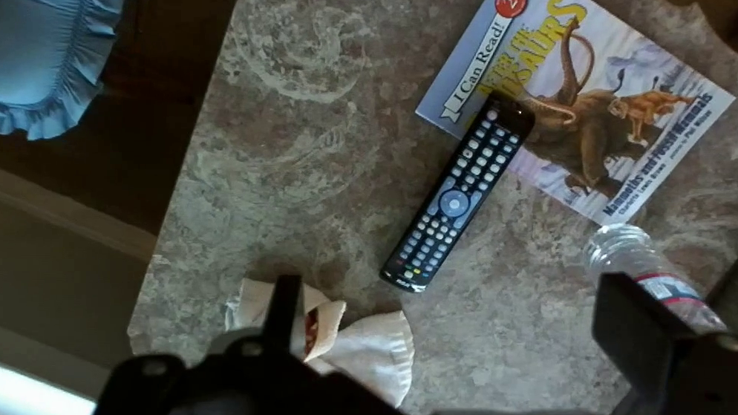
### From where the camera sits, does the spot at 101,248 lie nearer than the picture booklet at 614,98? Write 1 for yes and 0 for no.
0

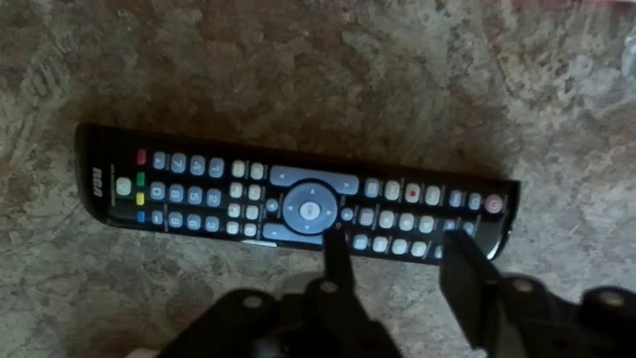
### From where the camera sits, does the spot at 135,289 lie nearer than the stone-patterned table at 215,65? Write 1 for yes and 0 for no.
0

